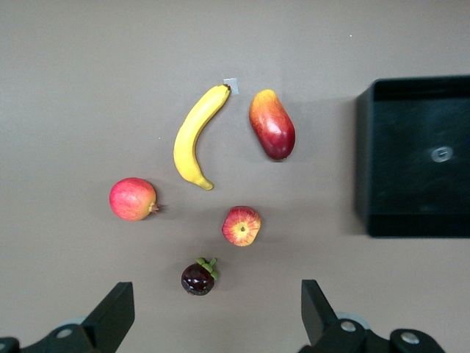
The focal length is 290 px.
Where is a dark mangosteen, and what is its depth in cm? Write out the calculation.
Location: (198, 277)
Edge pixels: (199, 257), (199, 295)
Size in pixels = 295 - 257 = 38 px
Real size ≈ 6.7 cm
Depth = focal length * real size / size in pixels = 290 * 6.7 / 38 = 51.1 cm
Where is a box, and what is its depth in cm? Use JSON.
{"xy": [418, 154], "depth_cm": 51.6}
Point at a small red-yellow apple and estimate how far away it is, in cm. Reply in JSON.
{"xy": [240, 225], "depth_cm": 48.8}
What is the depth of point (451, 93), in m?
0.487
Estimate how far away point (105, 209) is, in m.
0.551
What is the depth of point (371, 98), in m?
0.446
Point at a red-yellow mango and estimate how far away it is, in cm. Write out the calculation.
Location: (272, 126)
Edge pixels: (256, 95), (288, 156)
Size in pixels = sqrt((288 - 256)^2 + (156 - 95)^2) = 69 px
Real size ≈ 11.6 cm
Depth = focal length * real size / size in pixels = 290 * 11.6 / 69 = 48.8 cm
